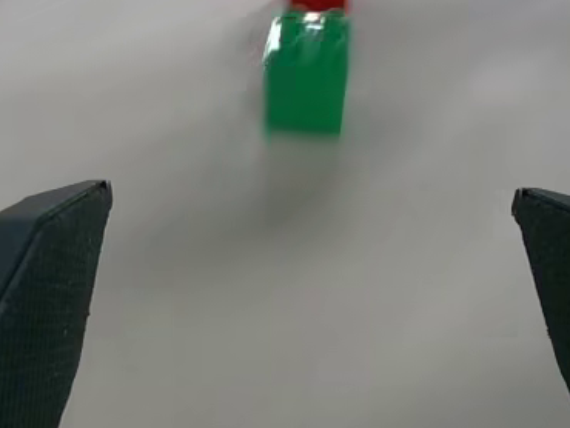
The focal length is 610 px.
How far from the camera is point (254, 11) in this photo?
312 mm

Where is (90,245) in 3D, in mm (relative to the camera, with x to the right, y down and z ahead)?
(-30, 5, 92)

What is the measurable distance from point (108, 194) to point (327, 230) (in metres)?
0.120

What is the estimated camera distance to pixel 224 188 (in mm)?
228

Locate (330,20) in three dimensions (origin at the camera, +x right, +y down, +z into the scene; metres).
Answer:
(0.019, -0.082, 0.252)

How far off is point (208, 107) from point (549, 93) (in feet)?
0.496

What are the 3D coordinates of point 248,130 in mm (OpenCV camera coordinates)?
(-15, -35, 250)

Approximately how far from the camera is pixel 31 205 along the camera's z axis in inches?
3.37

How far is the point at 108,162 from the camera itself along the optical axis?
23.8 cm

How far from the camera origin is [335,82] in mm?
242

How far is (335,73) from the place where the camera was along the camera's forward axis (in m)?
0.240

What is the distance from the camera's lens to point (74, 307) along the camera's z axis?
3.31 inches

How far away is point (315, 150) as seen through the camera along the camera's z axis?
24.2cm

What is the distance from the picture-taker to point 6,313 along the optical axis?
0.064 meters
